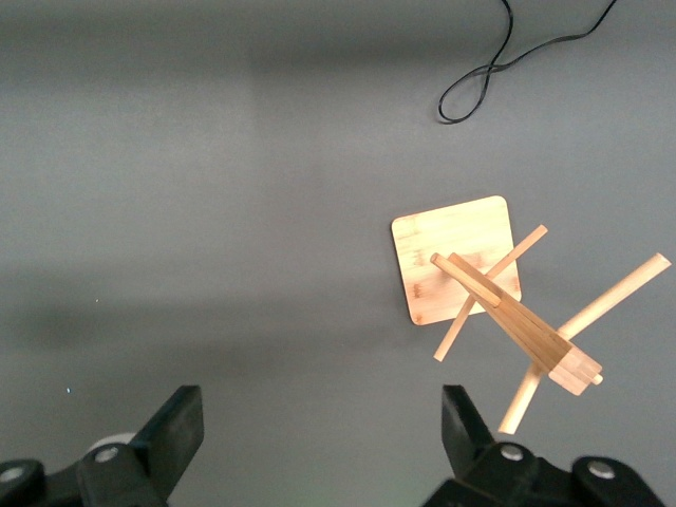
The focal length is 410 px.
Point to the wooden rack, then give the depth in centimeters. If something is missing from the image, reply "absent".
(x=507, y=312), 33.6 cm
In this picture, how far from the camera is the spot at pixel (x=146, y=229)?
59.0 cm
